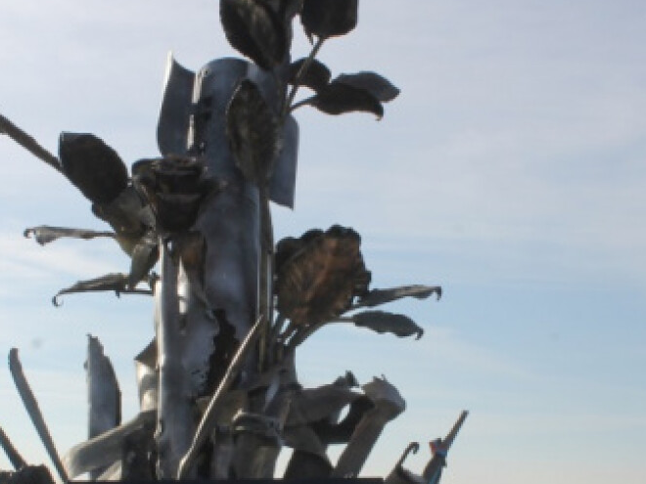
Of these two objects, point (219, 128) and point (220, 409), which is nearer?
point (220, 409)

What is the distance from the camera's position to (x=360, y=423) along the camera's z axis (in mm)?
3698

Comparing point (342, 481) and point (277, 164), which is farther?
point (277, 164)

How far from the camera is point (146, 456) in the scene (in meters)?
3.57

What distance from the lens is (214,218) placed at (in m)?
3.81

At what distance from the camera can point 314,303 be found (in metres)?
3.55

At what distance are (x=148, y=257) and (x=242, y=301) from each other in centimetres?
31

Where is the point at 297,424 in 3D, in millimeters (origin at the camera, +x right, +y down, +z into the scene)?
(-73, 516, 3655)

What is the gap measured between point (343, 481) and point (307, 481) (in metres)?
0.10

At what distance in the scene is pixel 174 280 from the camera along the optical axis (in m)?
3.66

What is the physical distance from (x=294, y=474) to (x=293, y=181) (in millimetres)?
892

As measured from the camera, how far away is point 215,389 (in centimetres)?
362

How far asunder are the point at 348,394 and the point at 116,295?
0.82 meters

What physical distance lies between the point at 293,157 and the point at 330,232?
52 centimetres

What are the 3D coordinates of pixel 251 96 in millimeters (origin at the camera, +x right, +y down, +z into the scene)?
(-189, -379, 3443)

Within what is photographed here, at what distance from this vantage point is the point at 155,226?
3.74 meters

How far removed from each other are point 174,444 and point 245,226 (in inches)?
27.5

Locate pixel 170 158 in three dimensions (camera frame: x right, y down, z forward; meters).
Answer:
(-0.41, -0.22, 3.52)

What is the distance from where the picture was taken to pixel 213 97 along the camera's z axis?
3993 millimetres

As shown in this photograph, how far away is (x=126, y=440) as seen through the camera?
3535 mm
